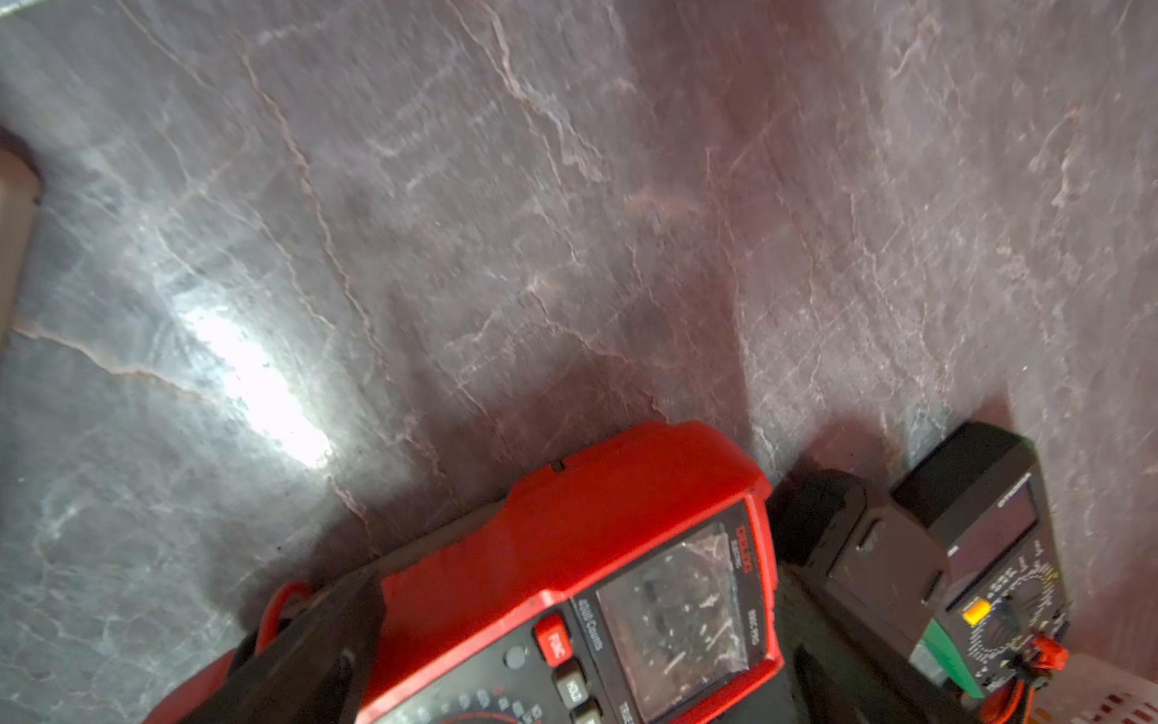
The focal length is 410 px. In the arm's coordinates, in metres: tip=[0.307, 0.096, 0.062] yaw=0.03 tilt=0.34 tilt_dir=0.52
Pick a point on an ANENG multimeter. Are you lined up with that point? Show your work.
ANENG multimeter: pixel (593, 612)
Spot straight below the gripper: (571, 576)
Error right in the picture: about 0.006 m
Error up in the picture: about -0.009 m
Picture right, in the arm's axes = (cos(yaw), sin(yaw)) = (cos(0.03), sin(0.03)) = (1.000, 0.030)
Picture up, in the arm's axes = (-sin(yaw), cos(yaw)) = (-0.030, 1.000)
Move = error right * picture right + error up * picture up = 0.006 * (1.000, 0.030) + (-0.009) * (-0.030, 1.000) = (0.006, -0.009) m
Target = tip + move = (0.307, 0.096) + (0.006, -0.009) = (0.313, 0.087) m
Length of the move = sqrt(0.006^2 + (-0.009)^2) = 0.011 m
Lined up (within 0.02 m)? 0.011 < 0.02, so yes
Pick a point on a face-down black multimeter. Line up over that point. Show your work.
Face-down black multimeter: pixel (935, 559)
Spot straight below the gripper: (571, 576)
Error right in the picture: about 0.147 m
Error up in the picture: about -0.038 m (as if seen from straight overhead; perspective puts the point's pixel above the landing spot)
Picture right, in the arm's axes = (cos(yaw), sin(yaw)) = (cos(0.03), sin(0.03)) = (1.000, 0.030)
Picture up, in the arm's axes = (-sin(yaw), cos(yaw)) = (-0.030, 1.000)
Move = error right * picture right + error up * picture up = 0.147 * (1.000, 0.030) + (-0.038) * (-0.030, 1.000) = (0.148, -0.034) m
Target = tip + move = (0.307, 0.096) + (0.148, -0.034) = (0.455, 0.062) m
Length of the move = sqrt(0.148^2 + (-0.034)^2) = 0.152 m
Lined up already (within 0.02 m)? 0.152 >= 0.02, so no
